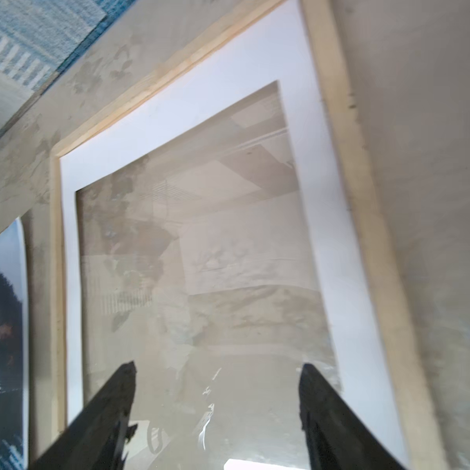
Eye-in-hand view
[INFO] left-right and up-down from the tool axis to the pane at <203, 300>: Left by 0.8 cm, then down by 5.6 cm.
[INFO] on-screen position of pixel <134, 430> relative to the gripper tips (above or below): Below.
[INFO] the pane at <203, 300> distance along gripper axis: 10.7 cm.
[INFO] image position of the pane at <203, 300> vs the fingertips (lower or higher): Higher.
